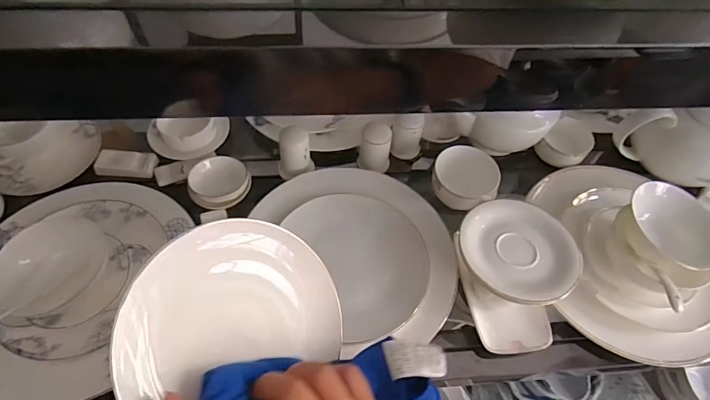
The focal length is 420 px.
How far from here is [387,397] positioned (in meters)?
0.321

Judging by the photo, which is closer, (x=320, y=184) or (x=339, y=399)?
(x=339, y=399)

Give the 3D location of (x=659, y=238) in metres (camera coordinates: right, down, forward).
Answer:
(0.372, 0.047, 0.517)

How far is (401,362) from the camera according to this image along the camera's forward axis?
328 millimetres

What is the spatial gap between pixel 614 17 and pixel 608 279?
35.0 centimetres

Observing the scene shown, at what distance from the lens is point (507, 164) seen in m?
0.707

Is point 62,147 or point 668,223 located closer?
point 668,223

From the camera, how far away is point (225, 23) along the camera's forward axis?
0.317m

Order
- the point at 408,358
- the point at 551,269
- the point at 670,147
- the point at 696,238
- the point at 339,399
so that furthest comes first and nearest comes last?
the point at 670,147
the point at 696,238
the point at 551,269
the point at 408,358
the point at 339,399

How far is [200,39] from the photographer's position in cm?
32.2

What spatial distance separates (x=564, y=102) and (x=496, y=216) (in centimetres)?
150.6

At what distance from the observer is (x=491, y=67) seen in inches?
23.64

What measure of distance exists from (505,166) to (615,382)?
0.475 metres

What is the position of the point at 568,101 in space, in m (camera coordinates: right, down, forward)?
(0.885, -0.406, 1.750)

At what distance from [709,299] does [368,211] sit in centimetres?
41.1

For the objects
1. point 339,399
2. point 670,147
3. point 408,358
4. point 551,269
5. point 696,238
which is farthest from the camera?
point 670,147

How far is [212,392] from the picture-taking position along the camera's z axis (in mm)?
284

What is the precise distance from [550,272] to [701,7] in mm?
259

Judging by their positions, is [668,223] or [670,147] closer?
[668,223]

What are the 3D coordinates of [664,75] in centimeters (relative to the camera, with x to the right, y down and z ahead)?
(121.6, -48.9, 165.9)

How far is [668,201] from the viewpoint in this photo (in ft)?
1.649

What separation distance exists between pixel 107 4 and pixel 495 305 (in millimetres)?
466

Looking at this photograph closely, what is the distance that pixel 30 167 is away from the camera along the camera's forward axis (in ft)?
1.867
